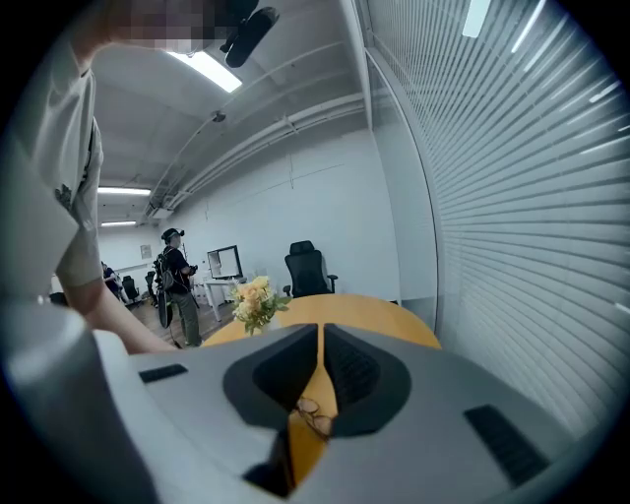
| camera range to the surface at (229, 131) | 2.3 m |
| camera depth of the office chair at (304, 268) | 2.1 m |
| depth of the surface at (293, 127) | 1.7 m |
